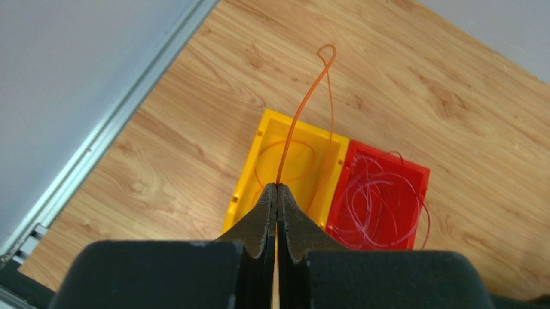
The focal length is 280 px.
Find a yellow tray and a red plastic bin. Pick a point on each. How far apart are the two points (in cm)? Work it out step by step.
Yellow tray: at (308, 149), depth ~ 44.1 cm
Red plastic bin: at (371, 181), depth ~ 43.4 cm
Difference across the image ~ 11.0 cm
Depth difference = 44.1 - 43.4 = 0.7 cm
Total distance = sqrt(difference across the image**2 + depth difference**2) = sqrt(11.0**2 + 0.7**2) = 11.0 cm
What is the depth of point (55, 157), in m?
0.40
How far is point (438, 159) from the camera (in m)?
0.47
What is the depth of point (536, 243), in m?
0.47
